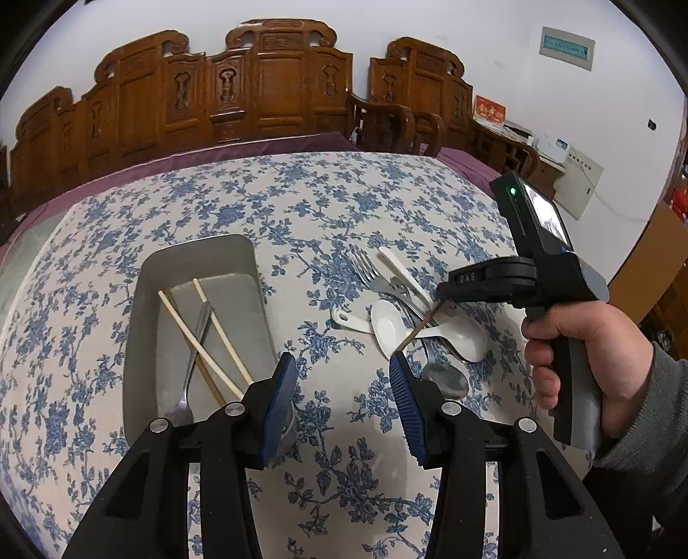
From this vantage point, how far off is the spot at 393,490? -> It's roughly 0.156 m from the lens.
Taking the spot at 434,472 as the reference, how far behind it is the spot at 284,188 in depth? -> About 0.278 m further away.
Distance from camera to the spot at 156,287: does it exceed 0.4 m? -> No
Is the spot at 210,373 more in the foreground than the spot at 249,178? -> Yes
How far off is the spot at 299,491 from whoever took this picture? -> 0.151 m, roughly.
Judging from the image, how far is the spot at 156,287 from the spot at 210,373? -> Close to 0.116 m.
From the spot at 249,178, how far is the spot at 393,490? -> About 0.535 m, straight-line.
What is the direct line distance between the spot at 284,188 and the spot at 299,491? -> Roughly 0.449 m.
